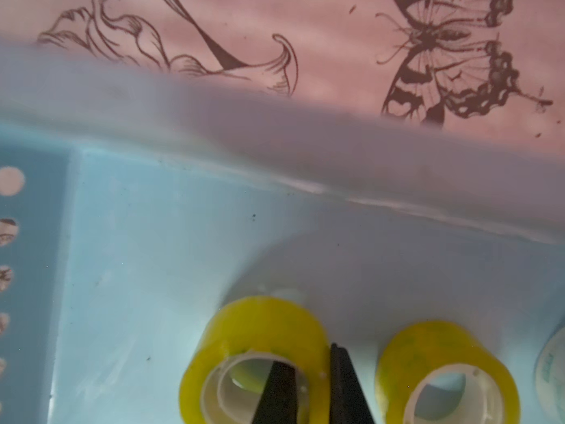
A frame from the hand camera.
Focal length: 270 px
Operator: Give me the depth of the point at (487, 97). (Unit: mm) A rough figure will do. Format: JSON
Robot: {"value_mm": 95}
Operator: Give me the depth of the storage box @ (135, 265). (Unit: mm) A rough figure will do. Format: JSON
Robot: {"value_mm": 116}
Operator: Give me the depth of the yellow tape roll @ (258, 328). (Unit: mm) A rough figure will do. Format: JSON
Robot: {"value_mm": 85}
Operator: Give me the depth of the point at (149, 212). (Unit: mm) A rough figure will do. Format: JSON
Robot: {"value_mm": 113}
